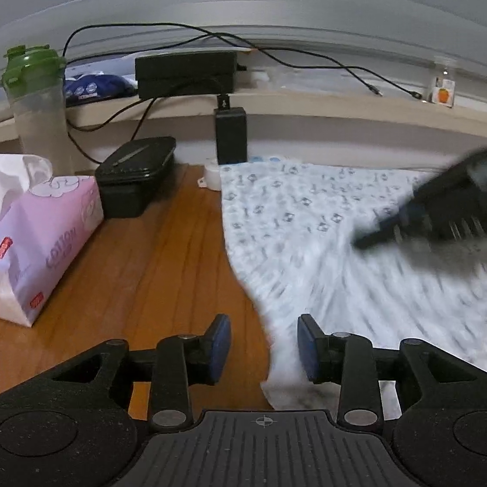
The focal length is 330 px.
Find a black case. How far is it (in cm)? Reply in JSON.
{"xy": [136, 171], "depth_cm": 32.8}
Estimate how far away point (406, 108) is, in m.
0.405
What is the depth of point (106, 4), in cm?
37.5
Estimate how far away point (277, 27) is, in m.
0.426
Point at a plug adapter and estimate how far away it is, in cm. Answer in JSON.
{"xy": [230, 142], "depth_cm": 38.6}
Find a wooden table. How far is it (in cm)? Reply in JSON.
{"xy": [152, 271], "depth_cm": 27.6}
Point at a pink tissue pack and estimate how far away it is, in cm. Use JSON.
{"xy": [27, 245], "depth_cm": 21.1}
